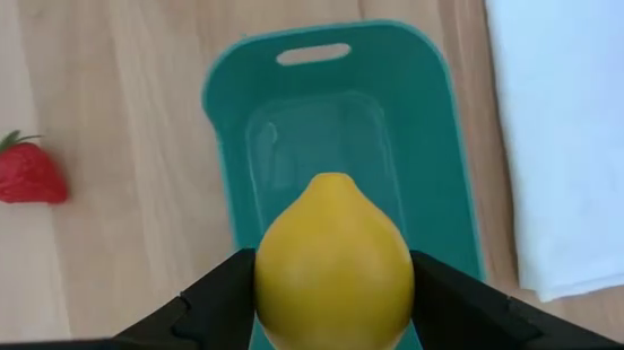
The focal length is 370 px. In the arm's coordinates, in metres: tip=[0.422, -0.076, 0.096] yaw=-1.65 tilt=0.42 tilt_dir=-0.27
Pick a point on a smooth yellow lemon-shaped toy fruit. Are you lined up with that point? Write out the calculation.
Smooth yellow lemon-shaped toy fruit: pixel (335, 270)
Where the gripper would land: (337, 270)
Gap right in the image ≈ -0.005 m
Gap up in the image ≈ 0.004 m
Image right, in the arm's axes = (cos(yaw), sin(yaw)) = (cos(-1.65), sin(-1.65)) = (-0.079, -0.997)
Image up, in the arm's axes = (-sin(yaw), cos(yaw)) = (0.997, -0.079)
Move = gap right * image right + gap up * image up = -0.005 * (-0.079, -0.997) + 0.004 * (0.997, -0.079) = (0.004, 0.005) m
Goal = tip + move = (0.422, -0.076) + (0.004, 0.005) = (0.426, -0.071) m
Length of the move = sqrt(0.004^2 + 0.005^2) = 0.006 m
Lined up (within 0.02 m)? 0.006 < 0.02, so yes
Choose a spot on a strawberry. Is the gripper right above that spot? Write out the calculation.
Strawberry: pixel (18, 175)
Where the gripper would land: (337, 270)
Gap right in the image ≈ -0.142 m
Gap up in the image ≈ 0.039 m
Image right, in the arm's axes = (cos(yaw), sin(yaw)) = (cos(-1.65), sin(-1.65)) = (-0.079, -0.997)
Image up, in the arm's axes = (-sin(yaw), cos(yaw)) = (0.997, -0.079)
Move = gap right * image right + gap up * image up = -0.142 * (-0.079, -0.997) + 0.039 * (0.997, -0.079) = (0.050, 0.138) m
Goal = tip + move = (0.422, -0.076) + (0.050, 0.138) = (0.472, 0.062) m
Length of the move = sqrt(0.050^2 + 0.138^2) = 0.147 m
Lined up (within 0.02 m)? 0.147 >= 0.02, so no
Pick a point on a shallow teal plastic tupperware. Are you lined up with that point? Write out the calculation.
Shallow teal plastic tupperware: pixel (349, 113)
Where the gripper would land: (337, 270)
Gap right in the image ≈ 0.023 m
Gap up in the image ≈ 0.078 m
Image right, in the arm's axes = (cos(yaw), sin(yaw)) = (cos(-1.65), sin(-1.65)) = (-0.079, -0.997)
Image up, in the arm's axes = (-sin(yaw), cos(yaw)) = (0.997, -0.079)
Move = gap right * image right + gap up * image up = 0.023 * (-0.079, -0.997) + 0.078 * (0.997, -0.079) = (0.076, -0.029) m
Goal = tip + move = (0.422, -0.076) + (0.076, -0.029) = (0.498, -0.105) m
Length of the move = sqrt(0.076^2 + (-0.029)^2) = 0.081 m
Lined up (within 0.02 m)? 0.081 >= 0.02, so no
